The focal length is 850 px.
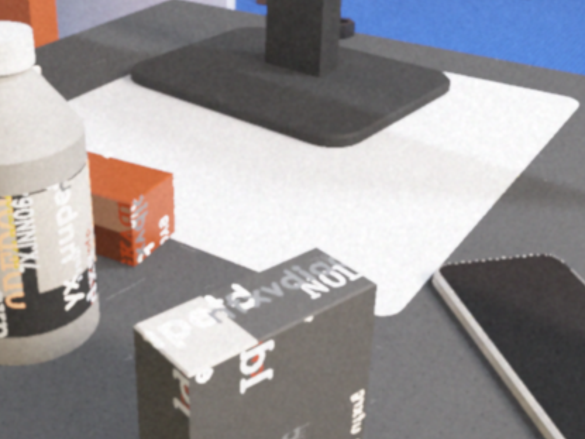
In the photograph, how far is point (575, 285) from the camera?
434 millimetres

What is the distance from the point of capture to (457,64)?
29.10 inches

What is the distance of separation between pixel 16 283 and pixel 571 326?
0.249 meters

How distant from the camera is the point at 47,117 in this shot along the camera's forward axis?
0.335m

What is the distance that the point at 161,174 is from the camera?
17.84 inches

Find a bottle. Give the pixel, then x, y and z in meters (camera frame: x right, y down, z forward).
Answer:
(13,203), at (-0.112, -0.006, 0.332)

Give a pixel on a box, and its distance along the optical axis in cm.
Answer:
(251,401), 26.9 cm

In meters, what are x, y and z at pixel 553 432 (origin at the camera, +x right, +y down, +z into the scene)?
(0.099, 0.081, 0.346)

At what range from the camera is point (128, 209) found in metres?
0.426

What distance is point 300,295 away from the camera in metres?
0.281

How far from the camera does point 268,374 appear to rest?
0.270 meters

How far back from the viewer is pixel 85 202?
0.363 metres

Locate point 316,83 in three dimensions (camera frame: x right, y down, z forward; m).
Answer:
(0.018, -0.105, 0.659)
